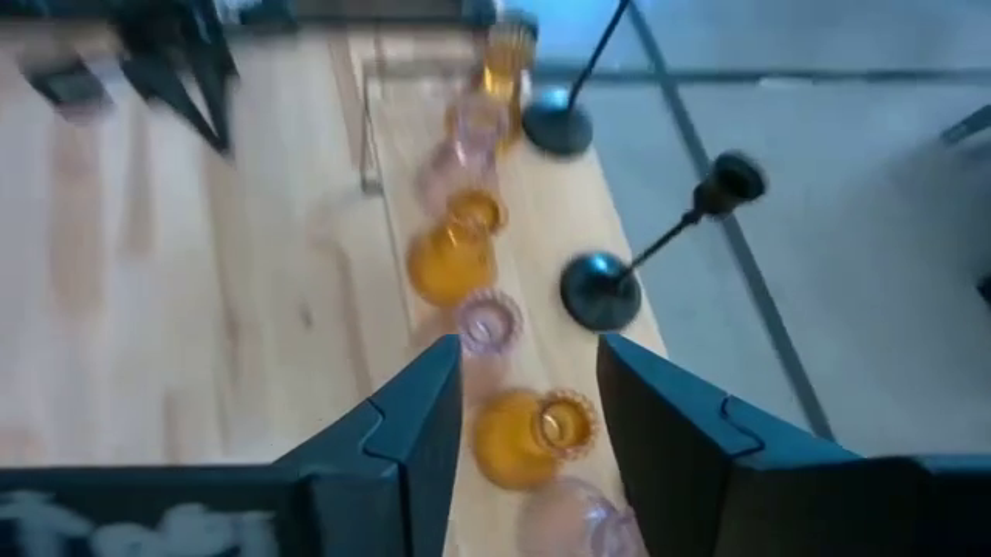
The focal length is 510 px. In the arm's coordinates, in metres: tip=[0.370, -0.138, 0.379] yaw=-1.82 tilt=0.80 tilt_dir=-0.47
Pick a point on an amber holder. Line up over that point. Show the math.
Amber holder: pixel (534, 438)
Going straight down, the gripper lands at: (410, 467)
Error right in the picture: about 0.059 m
Error up in the picture: about 0.007 m
Picture right, in the arm's axes = (cos(yaw), sin(yaw)) = (cos(-1.82), sin(-1.82)) = (-0.247, -0.969)
Picture up, in the arm's axes = (-sin(yaw), cos(yaw)) = (0.969, -0.247)
Move = error right * picture right + error up * picture up = 0.059 * (-0.247, -0.969) + 0.007 * (0.969, -0.247) = (-0.008, -0.059) m
Goal = tip + move = (0.370, -0.138) + (-0.008, -0.059) = (0.362, -0.197) m
Distance to move = sqrt((-0.008)^2 + (-0.059)^2) = 0.060 m
Lined up already (within 0.02 m)? 0.060 >= 0.02, so no
